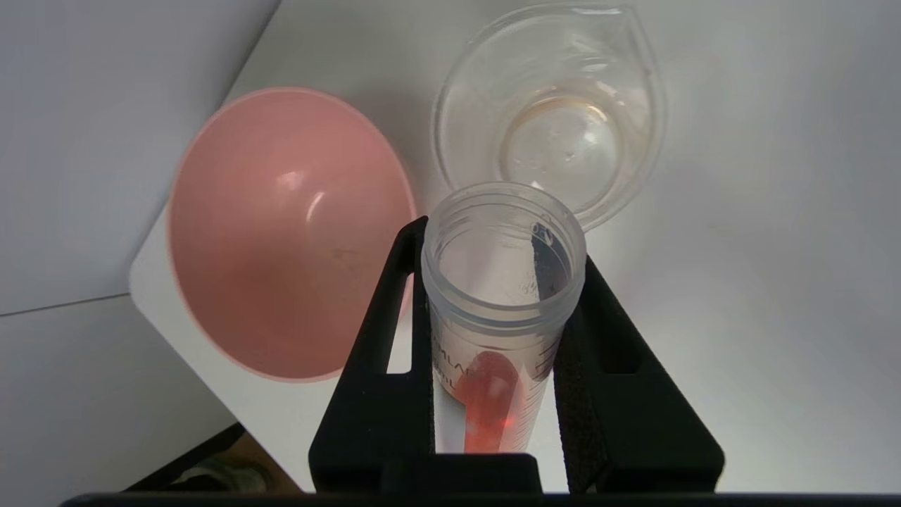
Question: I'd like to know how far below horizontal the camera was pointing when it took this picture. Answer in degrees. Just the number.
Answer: 73

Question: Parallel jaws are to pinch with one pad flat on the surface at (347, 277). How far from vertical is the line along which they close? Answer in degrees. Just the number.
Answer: 10

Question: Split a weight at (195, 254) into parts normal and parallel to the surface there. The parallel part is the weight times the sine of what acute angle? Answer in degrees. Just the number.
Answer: 74

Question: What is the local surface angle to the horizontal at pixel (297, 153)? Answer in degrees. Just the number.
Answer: 57

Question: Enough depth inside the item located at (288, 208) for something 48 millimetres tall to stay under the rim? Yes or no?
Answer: yes

